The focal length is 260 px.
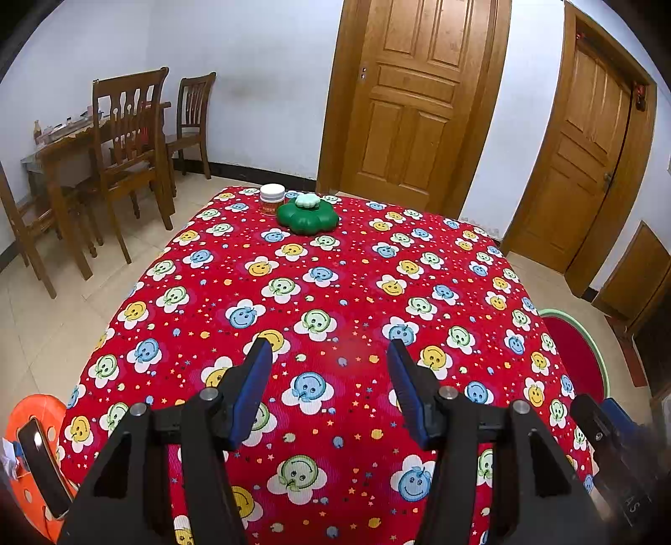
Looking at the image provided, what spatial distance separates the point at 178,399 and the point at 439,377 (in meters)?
0.231

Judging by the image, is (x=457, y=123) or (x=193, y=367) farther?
(x=457, y=123)

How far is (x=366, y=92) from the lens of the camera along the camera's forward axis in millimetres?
1384

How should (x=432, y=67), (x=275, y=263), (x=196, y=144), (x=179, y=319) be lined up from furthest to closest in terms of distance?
(x=196, y=144)
(x=432, y=67)
(x=275, y=263)
(x=179, y=319)

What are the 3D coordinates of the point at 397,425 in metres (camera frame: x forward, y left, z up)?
(0.176, -0.052, -0.118)

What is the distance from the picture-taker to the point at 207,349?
209 mm

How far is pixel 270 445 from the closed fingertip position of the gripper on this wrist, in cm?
10.3

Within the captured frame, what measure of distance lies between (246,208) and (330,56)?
4.607 ft

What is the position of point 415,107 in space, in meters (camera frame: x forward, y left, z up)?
(1.343, -0.533, 1.095)

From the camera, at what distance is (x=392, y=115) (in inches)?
56.30

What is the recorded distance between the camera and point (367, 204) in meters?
0.473

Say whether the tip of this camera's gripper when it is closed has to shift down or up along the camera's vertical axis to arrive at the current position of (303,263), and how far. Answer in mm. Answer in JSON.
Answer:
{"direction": "up", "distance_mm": 52}

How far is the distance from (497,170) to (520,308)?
133.5cm

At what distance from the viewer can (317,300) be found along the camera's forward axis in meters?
0.274

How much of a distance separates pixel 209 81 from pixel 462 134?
1841 mm

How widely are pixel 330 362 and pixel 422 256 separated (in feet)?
0.741

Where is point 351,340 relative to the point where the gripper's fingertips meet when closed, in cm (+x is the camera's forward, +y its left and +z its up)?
(11.0, -1.8, -2.5)

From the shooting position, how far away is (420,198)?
1699 millimetres

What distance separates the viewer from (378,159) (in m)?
1.654

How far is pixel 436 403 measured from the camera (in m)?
0.072

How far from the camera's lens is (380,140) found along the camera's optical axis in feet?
5.142

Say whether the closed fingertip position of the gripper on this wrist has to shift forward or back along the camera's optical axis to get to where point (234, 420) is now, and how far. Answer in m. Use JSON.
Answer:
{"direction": "back", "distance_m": 0.065}

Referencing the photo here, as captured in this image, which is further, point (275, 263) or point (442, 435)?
point (275, 263)

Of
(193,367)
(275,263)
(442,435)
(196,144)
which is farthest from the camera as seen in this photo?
(196,144)

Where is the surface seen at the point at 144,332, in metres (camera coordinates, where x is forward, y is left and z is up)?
(0.206, 0.190, -0.056)

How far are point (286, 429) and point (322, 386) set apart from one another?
0.048m

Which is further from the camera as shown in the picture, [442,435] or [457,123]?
[457,123]
